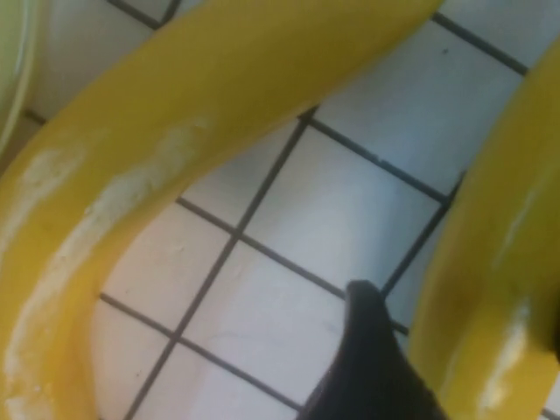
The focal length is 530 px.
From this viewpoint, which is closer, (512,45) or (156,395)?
(512,45)

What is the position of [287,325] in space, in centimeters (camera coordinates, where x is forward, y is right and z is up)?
(17.2, 0.3, -3.4)

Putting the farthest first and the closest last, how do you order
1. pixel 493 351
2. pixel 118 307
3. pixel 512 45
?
pixel 118 307 → pixel 512 45 → pixel 493 351

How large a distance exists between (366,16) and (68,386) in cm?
13.4

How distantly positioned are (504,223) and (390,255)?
0.168 ft

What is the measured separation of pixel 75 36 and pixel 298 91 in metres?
0.074

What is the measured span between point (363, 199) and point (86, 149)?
0.265ft

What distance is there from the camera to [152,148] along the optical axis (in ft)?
0.413

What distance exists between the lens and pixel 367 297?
0.344ft

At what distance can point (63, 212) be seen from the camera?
0.417ft

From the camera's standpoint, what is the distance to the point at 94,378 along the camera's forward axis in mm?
179

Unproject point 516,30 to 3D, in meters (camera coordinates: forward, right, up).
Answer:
(0.150, 0.067, 0.054)

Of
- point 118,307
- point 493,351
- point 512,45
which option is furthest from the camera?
point 118,307

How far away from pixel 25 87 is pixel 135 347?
8.8 centimetres

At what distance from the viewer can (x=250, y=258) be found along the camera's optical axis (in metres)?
0.168

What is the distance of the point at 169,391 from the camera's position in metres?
0.180

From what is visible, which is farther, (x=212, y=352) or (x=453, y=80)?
(x=212, y=352)

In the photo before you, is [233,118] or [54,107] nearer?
[233,118]

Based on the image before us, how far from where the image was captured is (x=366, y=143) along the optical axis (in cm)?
15.9

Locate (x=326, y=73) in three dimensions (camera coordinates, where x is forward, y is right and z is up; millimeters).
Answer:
(133, 12, 37)

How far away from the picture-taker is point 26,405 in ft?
0.482

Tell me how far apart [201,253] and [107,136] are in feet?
0.184

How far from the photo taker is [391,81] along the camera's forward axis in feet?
0.511
